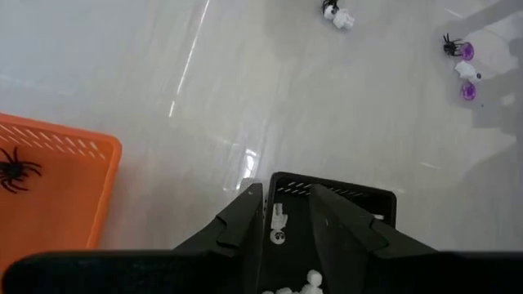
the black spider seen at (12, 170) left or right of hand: Left
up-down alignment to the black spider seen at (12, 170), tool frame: 2.3 centimeters down
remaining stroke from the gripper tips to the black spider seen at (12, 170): 7.5 centimeters
